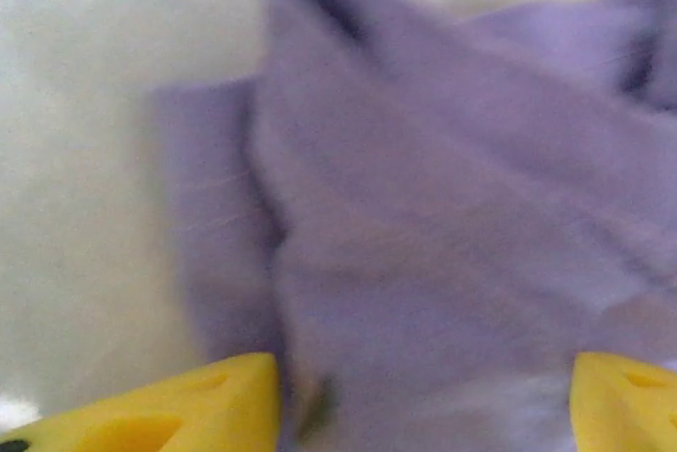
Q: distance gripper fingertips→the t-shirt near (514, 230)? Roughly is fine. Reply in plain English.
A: The t-shirt near (514, 230) is located 0.03 m from the end effector's fingertips.
